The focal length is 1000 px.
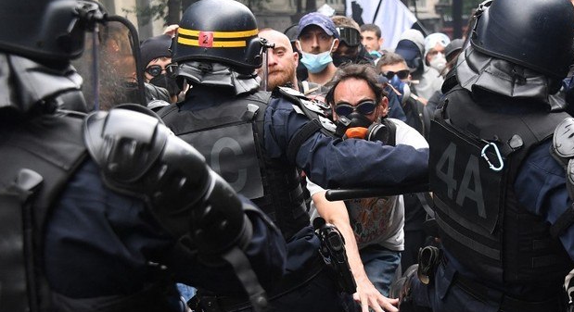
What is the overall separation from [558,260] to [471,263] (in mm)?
325

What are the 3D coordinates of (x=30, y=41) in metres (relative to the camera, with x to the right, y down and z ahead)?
(-0.60, -0.27, 2.34)

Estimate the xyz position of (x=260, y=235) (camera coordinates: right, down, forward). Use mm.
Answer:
(-68, 201, 2528)

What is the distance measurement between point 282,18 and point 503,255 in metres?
18.7

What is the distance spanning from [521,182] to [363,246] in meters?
1.70

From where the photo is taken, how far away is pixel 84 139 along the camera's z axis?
7.54ft

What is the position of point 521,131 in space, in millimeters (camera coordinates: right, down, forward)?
(799, -82, 3439)

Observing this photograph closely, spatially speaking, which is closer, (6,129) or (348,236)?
(6,129)

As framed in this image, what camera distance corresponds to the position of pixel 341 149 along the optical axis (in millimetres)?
3749

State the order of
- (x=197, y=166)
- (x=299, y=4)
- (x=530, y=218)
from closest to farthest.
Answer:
(x=197, y=166)
(x=530, y=218)
(x=299, y=4)

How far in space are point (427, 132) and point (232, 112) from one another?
4.12 m

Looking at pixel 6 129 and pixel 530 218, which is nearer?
pixel 6 129

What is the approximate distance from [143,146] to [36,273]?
0.40 meters

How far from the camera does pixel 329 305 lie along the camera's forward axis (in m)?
4.09

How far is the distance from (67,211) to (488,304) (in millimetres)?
1940

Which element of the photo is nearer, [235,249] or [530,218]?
[235,249]

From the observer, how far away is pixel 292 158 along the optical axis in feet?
12.6

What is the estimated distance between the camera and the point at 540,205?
3.35 metres

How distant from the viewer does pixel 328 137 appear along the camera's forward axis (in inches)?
149

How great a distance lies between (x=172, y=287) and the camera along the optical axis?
2.69 m

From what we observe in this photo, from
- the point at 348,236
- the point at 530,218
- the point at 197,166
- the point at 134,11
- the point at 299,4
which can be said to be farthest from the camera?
the point at 299,4

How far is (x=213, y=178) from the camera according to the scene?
2.35 meters

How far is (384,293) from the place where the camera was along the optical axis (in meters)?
5.05
